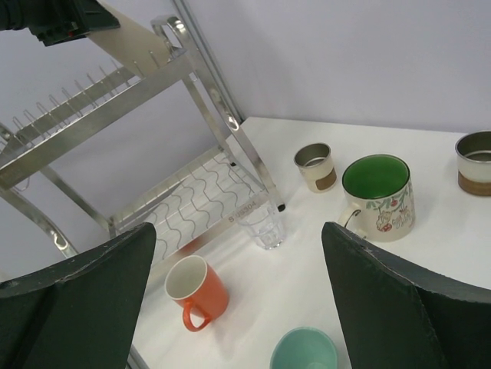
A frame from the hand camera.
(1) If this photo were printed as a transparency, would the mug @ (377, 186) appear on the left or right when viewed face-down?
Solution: left
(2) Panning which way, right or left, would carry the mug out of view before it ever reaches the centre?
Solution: left
